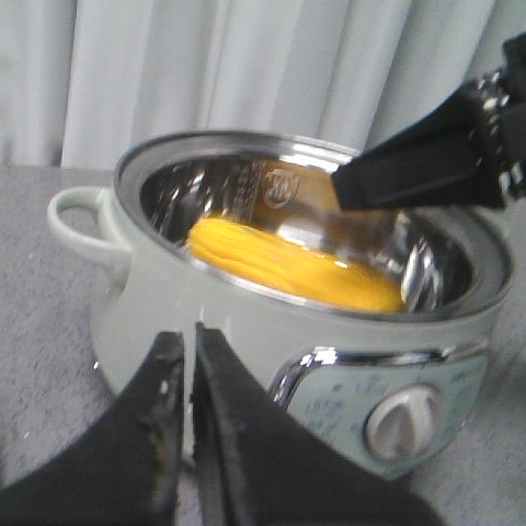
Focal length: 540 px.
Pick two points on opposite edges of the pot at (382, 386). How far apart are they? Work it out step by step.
True size ~ 23.5 cm
Edges: (48, 211), (485, 350)
Size in the image = sqrt((485 - 48)**2 + (350 - 211)**2) = 459 px
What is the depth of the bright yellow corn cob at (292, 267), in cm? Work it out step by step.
True size ~ 15.7 cm
Edges: (189, 233), (403, 304)
Size in the image = sqrt((403 - 189)**2 + (304 - 233)**2) = 225 px
Distance = focal length * true size / size in the image = 540 * 15.7 / 225 = 37.7 cm
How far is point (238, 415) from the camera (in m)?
0.079
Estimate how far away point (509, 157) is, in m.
0.223
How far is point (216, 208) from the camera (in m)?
0.428
